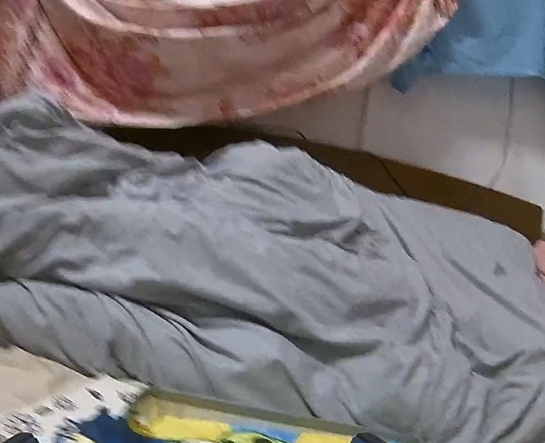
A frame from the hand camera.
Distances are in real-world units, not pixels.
**What's the distance between point 198,74 and point 110,349?**
about 852 millimeters

**Can you tell me which is farther away, point 16,375 or point 413,181?**
point 413,181

**Point 198,74 is how far from the camera?**
about 1238 millimeters

**If you measured straight from point 176,25 to point 413,181 with a ruler, what would you get?**
about 815 millimeters

**How far is point 170,279 from where the picture was taken?**
about 647 millimeters

**What's the z-distance of point 176,25 from the camera?**
about 1177 millimeters

**Now determine: point 110,349 or point 46,151, which is farther from the camera?**
point 46,151

**Tell me the distance between point 46,151 and point 16,375.**
about 440 millimeters

